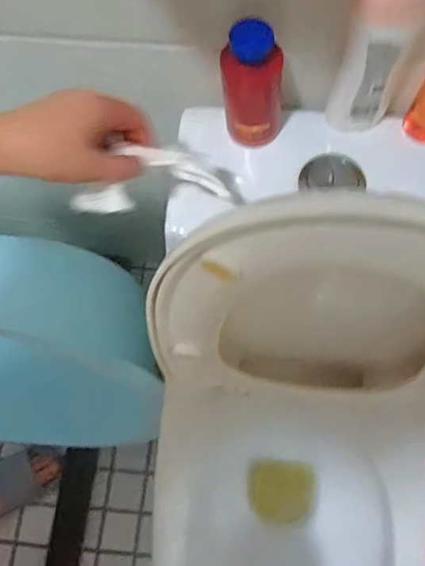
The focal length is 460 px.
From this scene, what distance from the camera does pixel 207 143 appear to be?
1.797 ft

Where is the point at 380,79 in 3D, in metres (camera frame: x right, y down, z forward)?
(0.154, -0.187, 0.410)

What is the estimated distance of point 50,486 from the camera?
1028mm

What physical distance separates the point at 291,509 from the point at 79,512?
491 mm

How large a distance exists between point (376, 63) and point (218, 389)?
42.7 cm

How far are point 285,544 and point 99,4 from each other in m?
0.783

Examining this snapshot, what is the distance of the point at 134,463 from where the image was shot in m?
1.028

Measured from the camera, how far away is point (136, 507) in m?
1.008

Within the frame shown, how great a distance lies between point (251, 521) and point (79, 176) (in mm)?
654

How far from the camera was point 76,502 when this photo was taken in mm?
1020

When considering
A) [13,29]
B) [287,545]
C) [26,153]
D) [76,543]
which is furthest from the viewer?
[76,543]

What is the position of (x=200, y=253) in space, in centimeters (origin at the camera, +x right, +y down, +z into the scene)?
(-0.8, -2.3, 34.5)

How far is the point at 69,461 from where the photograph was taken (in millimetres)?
1035

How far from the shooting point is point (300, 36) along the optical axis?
461 mm

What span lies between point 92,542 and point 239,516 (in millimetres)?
390

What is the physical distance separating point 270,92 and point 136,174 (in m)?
0.149

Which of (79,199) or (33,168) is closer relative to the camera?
(33,168)

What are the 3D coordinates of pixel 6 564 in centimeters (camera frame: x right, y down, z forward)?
(-41.9, 57.5, 100.1)

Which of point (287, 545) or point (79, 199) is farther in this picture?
point (287, 545)

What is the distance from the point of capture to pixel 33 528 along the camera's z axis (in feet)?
3.336

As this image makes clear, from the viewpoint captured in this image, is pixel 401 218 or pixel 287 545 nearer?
pixel 401 218

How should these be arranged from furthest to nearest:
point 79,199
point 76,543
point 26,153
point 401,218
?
point 76,543 > point 79,199 > point 26,153 > point 401,218

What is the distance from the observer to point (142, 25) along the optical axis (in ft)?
1.451
